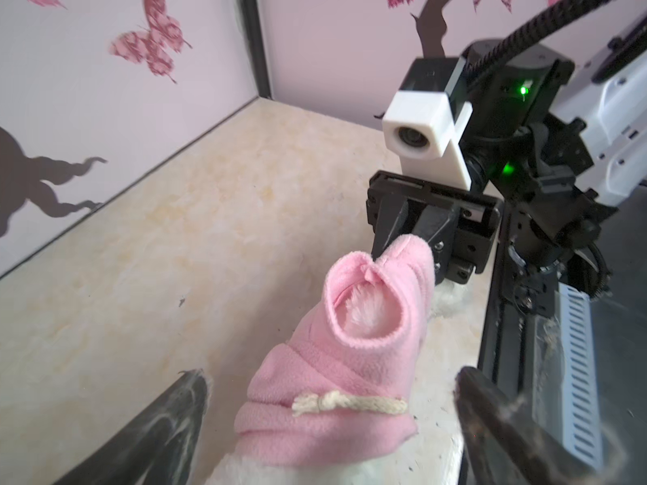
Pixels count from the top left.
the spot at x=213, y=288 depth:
43.4 centimetres
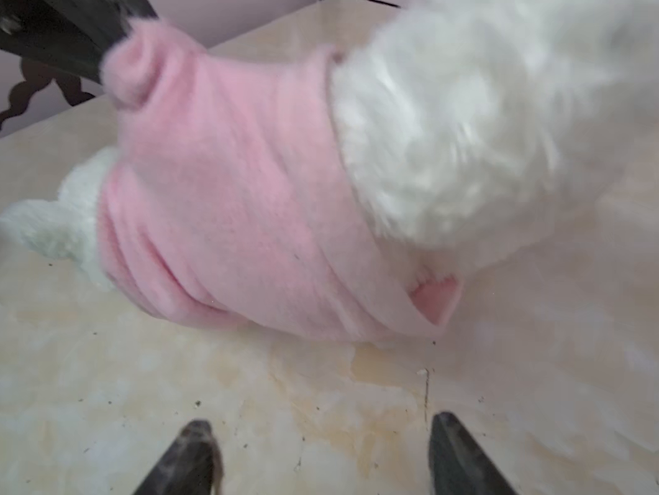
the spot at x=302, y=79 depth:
11.3 centimetres
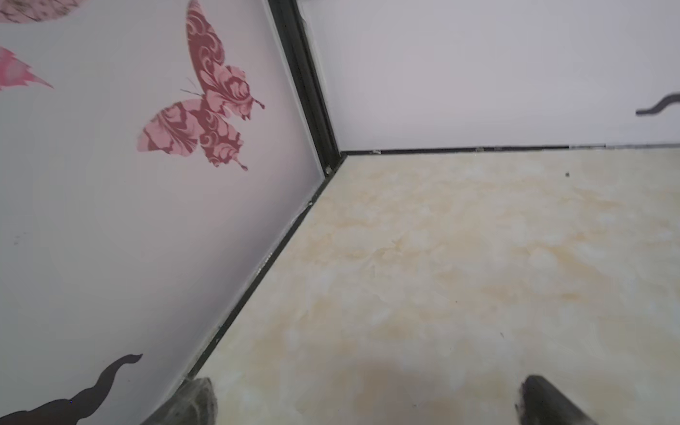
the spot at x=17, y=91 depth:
25.8 centimetres
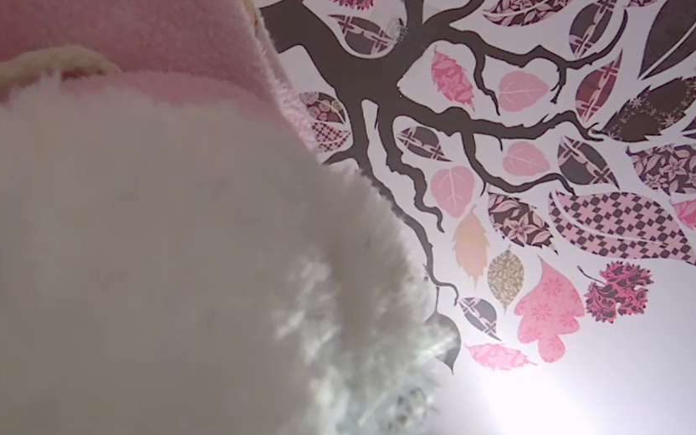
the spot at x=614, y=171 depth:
81.1 centimetres
